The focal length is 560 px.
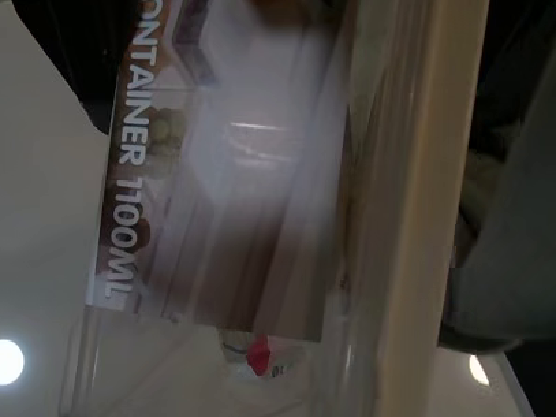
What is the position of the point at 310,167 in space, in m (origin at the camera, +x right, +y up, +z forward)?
(0.005, 0.006, 0.088)

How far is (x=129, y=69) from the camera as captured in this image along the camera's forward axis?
0.09 metres

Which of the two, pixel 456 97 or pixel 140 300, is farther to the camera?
pixel 140 300

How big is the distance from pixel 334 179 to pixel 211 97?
0.076 ft

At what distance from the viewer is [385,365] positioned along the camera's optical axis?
69 mm

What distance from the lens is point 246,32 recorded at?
3.35 inches

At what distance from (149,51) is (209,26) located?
1.0 cm

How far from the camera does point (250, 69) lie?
86 mm

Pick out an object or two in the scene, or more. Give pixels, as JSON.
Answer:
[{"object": "clear plastic storage container", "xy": [228, 218]}]

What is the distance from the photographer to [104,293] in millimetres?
96

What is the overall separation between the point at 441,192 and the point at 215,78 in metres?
0.04

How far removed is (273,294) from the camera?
0.09 metres

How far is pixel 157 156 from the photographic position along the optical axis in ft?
0.29

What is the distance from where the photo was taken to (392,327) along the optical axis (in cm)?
6.9

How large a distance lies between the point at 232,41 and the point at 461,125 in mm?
36

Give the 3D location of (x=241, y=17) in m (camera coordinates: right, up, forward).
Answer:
(-0.006, 0.030, 0.085)
